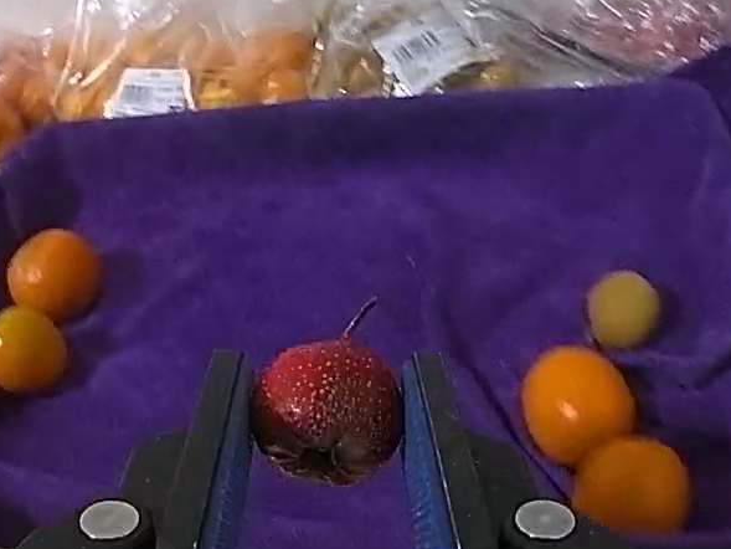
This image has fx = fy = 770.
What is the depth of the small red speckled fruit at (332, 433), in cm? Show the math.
Actual size ~ 2.3 cm
Edge pixels: (305, 344), (349, 485)
Apparent size = sqrt((349 - 305)**2 + (485 - 344)**2) = 148 px
Depth = focal length * actual size / apparent size = 770 * 2.3 / 148 = 12.0 cm
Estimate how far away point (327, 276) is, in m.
0.300
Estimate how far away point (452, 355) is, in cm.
24.9
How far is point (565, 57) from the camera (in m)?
0.340
